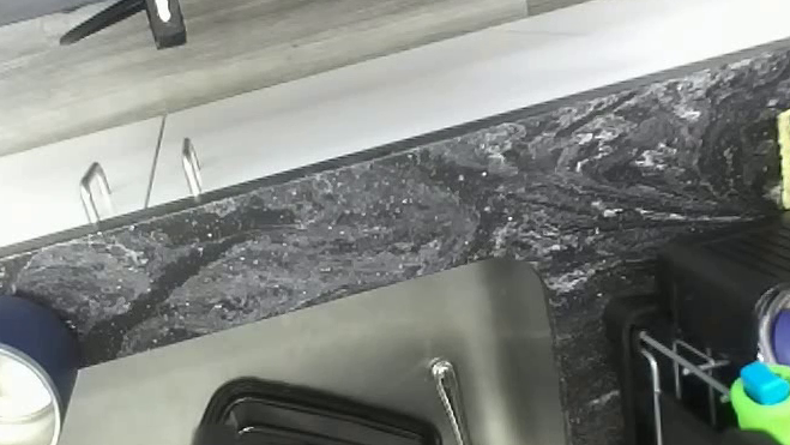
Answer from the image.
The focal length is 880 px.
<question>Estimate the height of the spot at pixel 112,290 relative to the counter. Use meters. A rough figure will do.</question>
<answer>0.00 m.</answer>
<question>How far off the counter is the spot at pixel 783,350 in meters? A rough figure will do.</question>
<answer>0.15 m.</answer>
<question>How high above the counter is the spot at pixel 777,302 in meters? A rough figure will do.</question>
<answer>0.14 m.</answer>
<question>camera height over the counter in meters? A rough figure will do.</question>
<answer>0.55 m.</answer>
